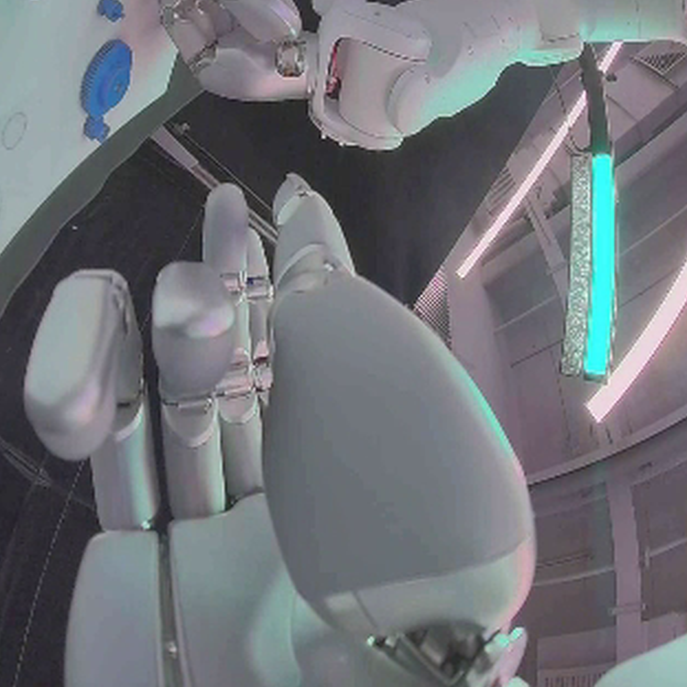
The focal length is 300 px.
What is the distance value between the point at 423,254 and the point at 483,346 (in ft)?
5.416

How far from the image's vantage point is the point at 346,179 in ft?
3.652

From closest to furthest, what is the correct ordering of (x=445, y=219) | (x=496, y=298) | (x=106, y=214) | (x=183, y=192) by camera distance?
(x=106, y=214) → (x=183, y=192) → (x=445, y=219) → (x=496, y=298)

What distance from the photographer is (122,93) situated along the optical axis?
0.626 ft

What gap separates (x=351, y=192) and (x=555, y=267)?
6.617 feet

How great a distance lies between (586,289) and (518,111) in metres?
1.037

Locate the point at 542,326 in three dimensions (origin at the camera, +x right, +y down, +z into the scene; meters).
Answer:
(2.118, -0.099, 2.767)

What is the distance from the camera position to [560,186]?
2.644 m

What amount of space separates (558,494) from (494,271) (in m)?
2.075

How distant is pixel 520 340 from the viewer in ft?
9.661

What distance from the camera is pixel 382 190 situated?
1171 mm

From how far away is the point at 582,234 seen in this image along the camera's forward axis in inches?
18.96

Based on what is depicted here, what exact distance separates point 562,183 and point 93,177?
12.659 feet

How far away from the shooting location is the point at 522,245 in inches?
110.09

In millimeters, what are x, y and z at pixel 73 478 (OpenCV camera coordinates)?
(-684, 303, 542)

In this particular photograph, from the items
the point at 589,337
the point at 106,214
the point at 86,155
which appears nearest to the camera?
the point at 86,155

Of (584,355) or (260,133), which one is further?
(260,133)

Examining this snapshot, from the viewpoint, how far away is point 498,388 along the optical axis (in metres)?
2.660

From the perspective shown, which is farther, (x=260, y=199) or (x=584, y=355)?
(x=260, y=199)

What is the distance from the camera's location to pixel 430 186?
120.8 cm

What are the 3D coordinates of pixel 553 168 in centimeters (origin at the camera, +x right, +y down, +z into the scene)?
(244.7, -153.0, 268.1)

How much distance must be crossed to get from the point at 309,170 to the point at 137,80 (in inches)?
34.30

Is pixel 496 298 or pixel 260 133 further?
pixel 496 298
